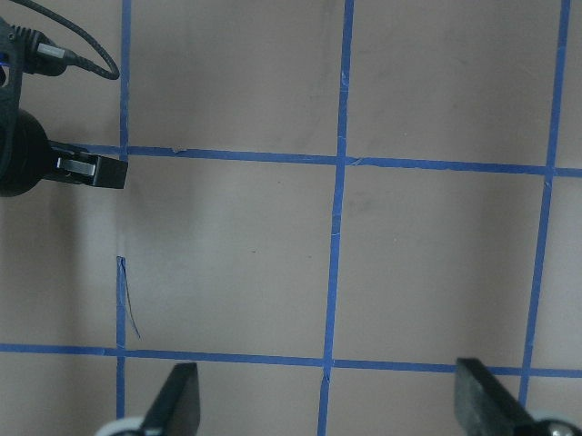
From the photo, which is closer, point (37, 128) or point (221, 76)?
point (37, 128)

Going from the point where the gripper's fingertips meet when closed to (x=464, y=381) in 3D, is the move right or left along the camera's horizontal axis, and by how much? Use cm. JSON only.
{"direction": "right", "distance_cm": 4.4}

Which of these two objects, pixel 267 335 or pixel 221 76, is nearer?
pixel 221 76

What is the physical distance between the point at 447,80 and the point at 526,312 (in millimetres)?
284

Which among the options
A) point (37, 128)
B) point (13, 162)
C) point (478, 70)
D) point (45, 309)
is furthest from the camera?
point (45, 309)

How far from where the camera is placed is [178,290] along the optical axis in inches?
19.48

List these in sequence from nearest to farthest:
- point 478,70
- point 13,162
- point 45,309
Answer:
1. point 13,162
2. point 478,70
3. point 45,309

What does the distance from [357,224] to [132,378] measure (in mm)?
325

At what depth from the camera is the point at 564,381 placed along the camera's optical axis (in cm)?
50.6

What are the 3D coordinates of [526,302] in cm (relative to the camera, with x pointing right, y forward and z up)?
(27.5, 49.6, -9.9)

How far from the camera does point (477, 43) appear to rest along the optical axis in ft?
1.52

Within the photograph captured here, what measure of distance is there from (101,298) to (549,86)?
56.5 cm

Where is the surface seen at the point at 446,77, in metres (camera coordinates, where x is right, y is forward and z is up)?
(0.170, 0.467, 0.156)

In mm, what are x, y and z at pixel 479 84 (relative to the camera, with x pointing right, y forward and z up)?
(207, 468, 148)

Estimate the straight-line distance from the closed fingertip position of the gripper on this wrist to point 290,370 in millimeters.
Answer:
367

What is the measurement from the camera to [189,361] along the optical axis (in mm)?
505

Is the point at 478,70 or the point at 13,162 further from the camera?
the point at 478,70

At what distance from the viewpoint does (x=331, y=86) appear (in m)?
0.47

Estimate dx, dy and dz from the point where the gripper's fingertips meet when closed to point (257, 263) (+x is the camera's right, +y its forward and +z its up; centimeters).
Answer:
(-5.3, 33.1, 0.4)

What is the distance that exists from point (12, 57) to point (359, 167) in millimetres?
334

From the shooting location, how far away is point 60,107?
0.47 m

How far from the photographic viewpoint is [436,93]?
0.47 meters

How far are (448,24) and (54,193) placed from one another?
0.48 meters

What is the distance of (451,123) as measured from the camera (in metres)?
0.47

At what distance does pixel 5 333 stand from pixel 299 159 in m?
0.41

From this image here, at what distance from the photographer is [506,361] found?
50.3 centimetres

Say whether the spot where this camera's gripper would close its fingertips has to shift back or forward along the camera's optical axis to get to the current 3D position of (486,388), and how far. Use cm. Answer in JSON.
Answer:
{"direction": "back", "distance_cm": 3.7}
